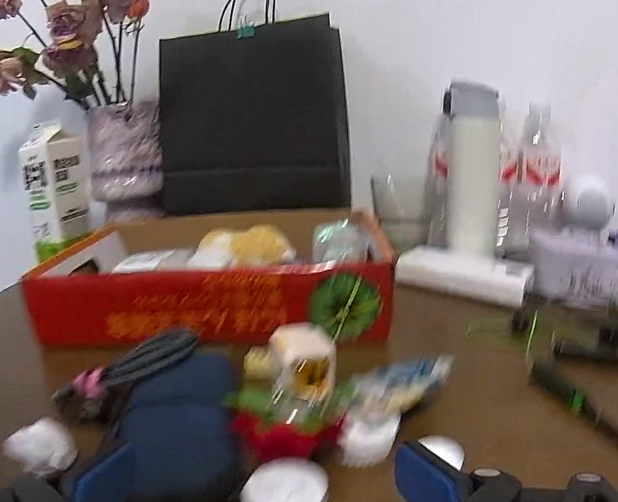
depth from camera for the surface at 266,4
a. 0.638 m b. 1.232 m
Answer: a
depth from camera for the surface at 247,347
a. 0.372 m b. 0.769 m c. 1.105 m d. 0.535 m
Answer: a
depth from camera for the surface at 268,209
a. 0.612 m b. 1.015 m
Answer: a
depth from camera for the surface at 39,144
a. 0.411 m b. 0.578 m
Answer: b
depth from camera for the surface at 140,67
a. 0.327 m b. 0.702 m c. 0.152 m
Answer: b
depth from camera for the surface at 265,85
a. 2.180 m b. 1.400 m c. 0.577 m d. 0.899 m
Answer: c
